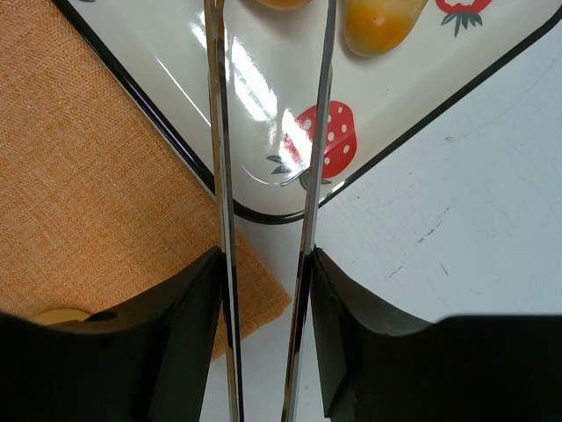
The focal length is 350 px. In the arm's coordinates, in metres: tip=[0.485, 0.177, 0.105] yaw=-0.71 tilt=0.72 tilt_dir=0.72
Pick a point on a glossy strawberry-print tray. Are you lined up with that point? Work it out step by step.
Glossy strawberry-print tray: pixel (387, 96)
Spot straight below the gripper: (257, 223)
Offset right in the picture: about 0.086 m
Offset up in the picture: about 0.081 m
Picture right, in the arm's axes = (cos(yaw), sin(yaw)) = (cos(-0.71), sin(-0.71)) = (0.758, -0.652)
Picture up, in the arm's axes = (-sin(yaw), cos(yaw)) = (0.652, 0.758)
Move = offset right * picture right + offset up * picture up = 0.086 * (0.758, -0.652) + 0.081 * (0.652, 0.758) = (0.118, 0.005) m
New position = tip + move = (0.485, 0.177) + (0.118, 0.005) = (0.603, 0.182) m
Length of the move = sqrt(0.118^2 + 0.005^2) = 0.118 m
Lined up (within 0.02 m)? 0.118 >= 0.02, so no
